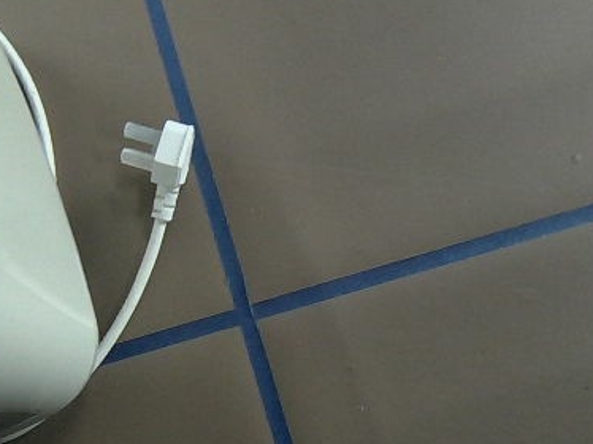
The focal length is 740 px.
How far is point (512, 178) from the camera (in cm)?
41.9
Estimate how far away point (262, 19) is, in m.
0.44
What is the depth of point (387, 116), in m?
0.43
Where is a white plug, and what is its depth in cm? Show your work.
Location: (167, 165)
Edge pixels: (124, 164), (185, 174)
Apparent size = √((185 − 124)² + (174 − 164)²) = 62 px
True size ≈ 3.5 cm
Distance = focal length × true size ÷ apparent size = 740 × 3.5 ÷ 62 = 41.8 cm
